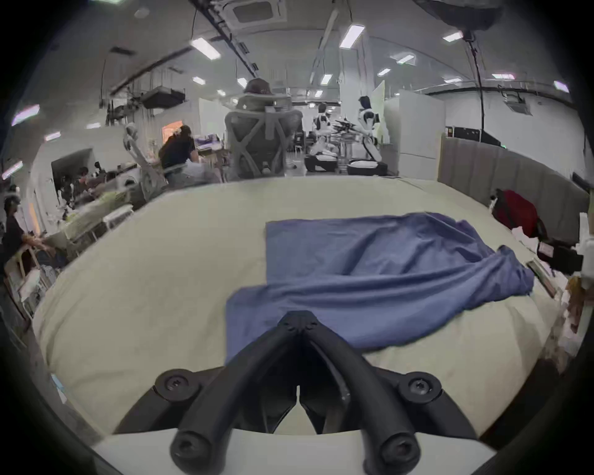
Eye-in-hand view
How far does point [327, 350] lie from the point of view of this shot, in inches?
2.9
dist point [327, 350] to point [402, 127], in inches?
136.3
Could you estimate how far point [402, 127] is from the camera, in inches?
90.7
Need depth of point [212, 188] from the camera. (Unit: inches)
35.7
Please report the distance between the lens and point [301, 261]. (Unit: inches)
12.2
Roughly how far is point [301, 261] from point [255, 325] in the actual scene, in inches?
5.6
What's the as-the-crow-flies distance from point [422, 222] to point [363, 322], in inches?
13.5
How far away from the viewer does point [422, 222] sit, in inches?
15.2
